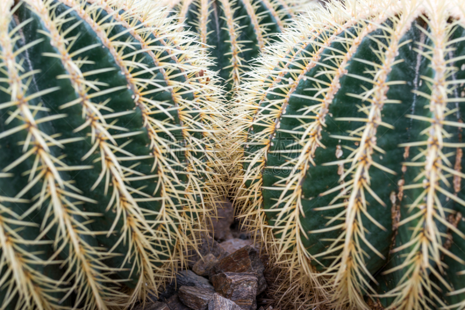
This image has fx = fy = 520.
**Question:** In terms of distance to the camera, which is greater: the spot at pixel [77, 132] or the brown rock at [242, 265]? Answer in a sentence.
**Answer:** That would be the brown rock at [242, 265].

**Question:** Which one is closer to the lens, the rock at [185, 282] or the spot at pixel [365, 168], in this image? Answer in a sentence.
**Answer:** The spot at pixel [365, 168] is closest.

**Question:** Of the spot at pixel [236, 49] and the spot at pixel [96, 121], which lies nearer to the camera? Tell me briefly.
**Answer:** Going with the spot at pixel [96, 121].

